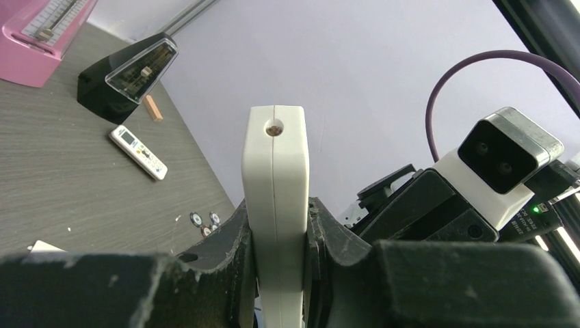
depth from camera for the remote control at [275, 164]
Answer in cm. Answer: About 8.3 cm
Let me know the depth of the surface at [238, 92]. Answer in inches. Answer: About 36.4 in
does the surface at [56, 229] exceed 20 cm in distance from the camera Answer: Yes
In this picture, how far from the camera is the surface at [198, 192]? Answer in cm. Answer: About 75.8 cm
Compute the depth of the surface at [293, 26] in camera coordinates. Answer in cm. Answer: About 89.3 cm
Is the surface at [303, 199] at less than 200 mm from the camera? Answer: Yes
